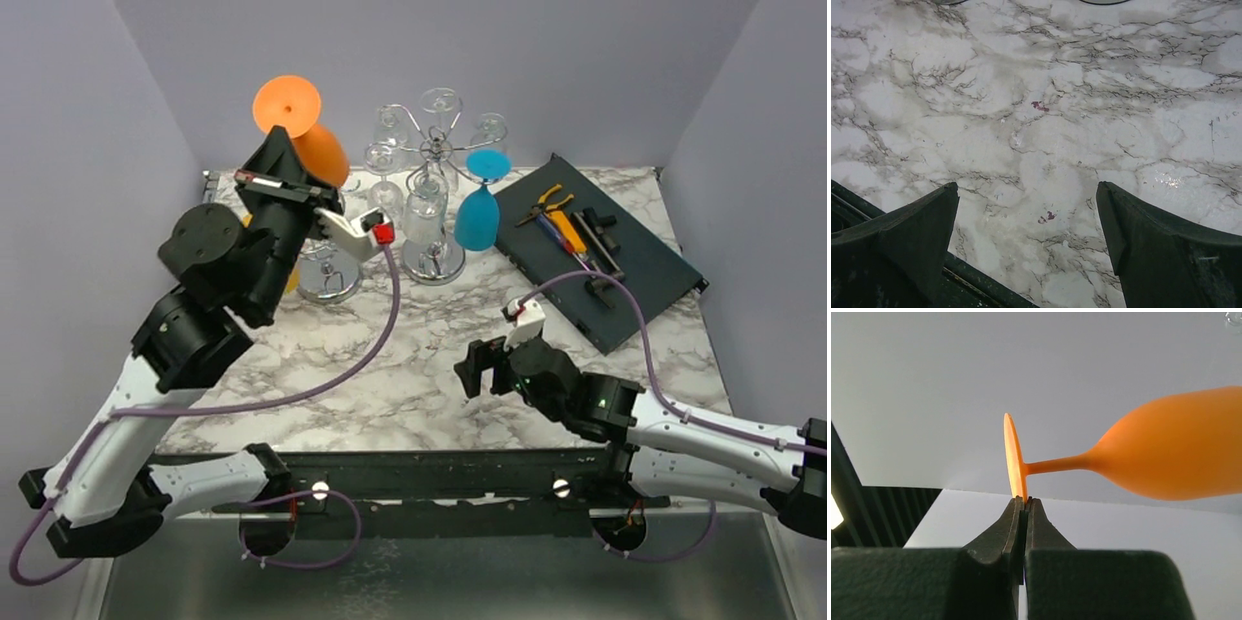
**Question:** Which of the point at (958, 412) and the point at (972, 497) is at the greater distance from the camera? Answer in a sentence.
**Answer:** As for the point at (958, 412) and the point at (972, 497), the farther away is the point at (972, 497).

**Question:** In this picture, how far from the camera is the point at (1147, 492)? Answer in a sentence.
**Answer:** The distance between the camera and the point at (1147, 492) comes out to 150 millimeters.

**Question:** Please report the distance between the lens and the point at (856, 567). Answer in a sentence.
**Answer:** The distance from the camera to the point at (856, 567) is 32 millimeters.

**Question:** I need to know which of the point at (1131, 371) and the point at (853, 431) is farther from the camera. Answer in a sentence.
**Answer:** When the point at (1131, 371) and the point at (853, 431) are compared by camera distance, the farther is the point at (853, 431).

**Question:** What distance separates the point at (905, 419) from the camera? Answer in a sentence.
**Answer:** The range from the camera to the point at (905, 419) is 616 millimeters.

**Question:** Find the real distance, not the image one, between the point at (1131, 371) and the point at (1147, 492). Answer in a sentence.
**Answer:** The real-world distance between the point at (1131, 371) and the point at (1147, 492) is approximately 473 millimeters.

